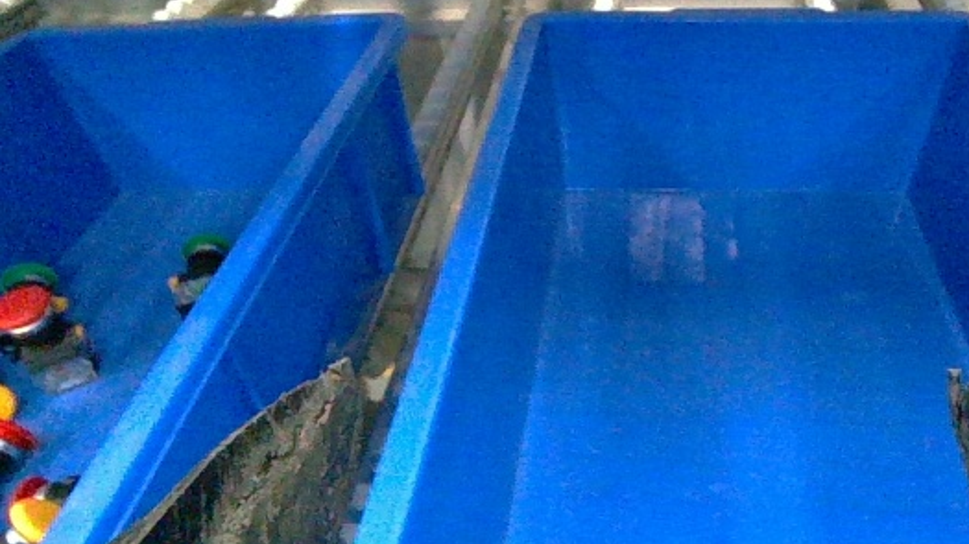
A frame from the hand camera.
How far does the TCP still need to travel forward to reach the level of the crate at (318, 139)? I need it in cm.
38.1 cm
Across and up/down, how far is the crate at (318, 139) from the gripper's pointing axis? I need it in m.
left 0.193 m / down 0.124 m
